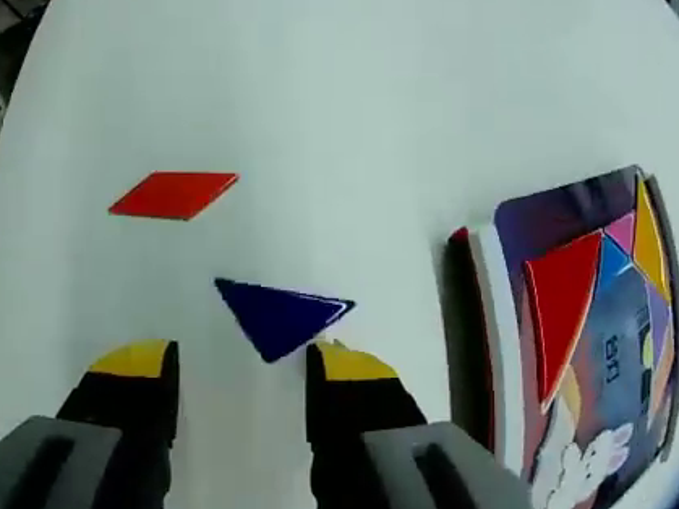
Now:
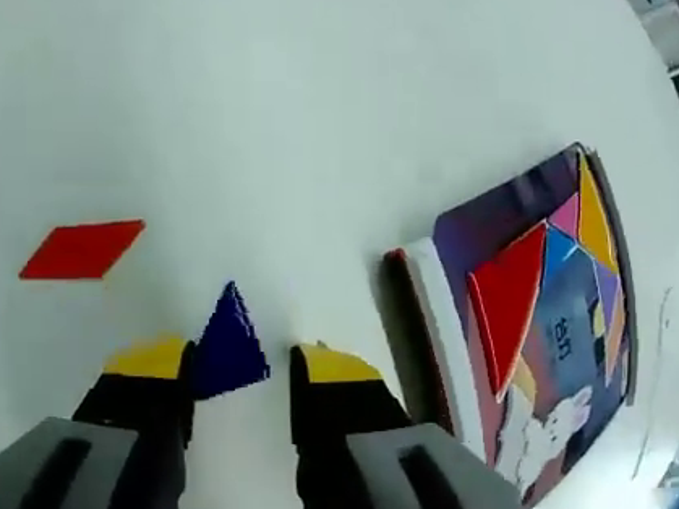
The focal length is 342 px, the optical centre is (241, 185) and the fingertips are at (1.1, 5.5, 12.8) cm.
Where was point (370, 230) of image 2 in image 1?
[438, 211]
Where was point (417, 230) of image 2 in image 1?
[482, 214]
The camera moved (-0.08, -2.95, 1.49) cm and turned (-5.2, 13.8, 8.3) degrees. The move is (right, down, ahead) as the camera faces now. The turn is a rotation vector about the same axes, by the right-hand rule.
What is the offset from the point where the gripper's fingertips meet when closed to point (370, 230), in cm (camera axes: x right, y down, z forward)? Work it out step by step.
Match in image 1: (438, 211)
Lens distortion: large, but it has little effect on this depth
Without the rotation = (438, 211) rotated by (5.2, -13.8, -8.3) degrees = (340, 159)
Disparity in y = 159 - 230 = -71 px
Pixels from centre = 159 - 185 = -26 px
Depth = (focal length · move down - pixels from centre · move ahead) / disparity = (342 · (-2.95) - (-26) · 1.49) / (-71) = (-1008.9 - (-38.74)) / (-71) = -970.16 / (-71) = 13.7 cm
Right of the camera ≈ 5.5 cm
Down from the camera ≈ 1.9 cm
From the fingertips = (right, down, depth) - fingertips = (5.5, 1.9, 13.7) - (1.1, 5.5, 12.8) = (4.4, -3.6, 0.9) cm
Between the fingers? no
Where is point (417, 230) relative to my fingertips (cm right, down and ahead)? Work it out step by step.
Match in image 1: (482, 214)
Lens distortion: large, but it has little effect on this depth
Without the rotation = (482, 214) rotated by (5.2, -13.8, -8.3) degrees = (374, 156)
Disparity in y = 156 - 230 = -74 px
Pixels from centre = 156 - 185 = -29 px
Depth = (focal length · move down - pixels from centre · move ahead) / disparity = (342 · (-2.95) - (-29) · 1.49) / (-74) = (-1008.9 - (-43.21)) / (-74) = -965.69 / (-74) = 13.0 cm
Right of the camera ≈ 7.4 cm
Down from the camera ≈ 1.9 cm
From the fingertips = (right, down, depth) - fingertips = (7.4, 1.9, 13.0) - (1.1, 5.5, 12.8) = (6.3, -3.6, 0.2) cm
Between the fingers? no
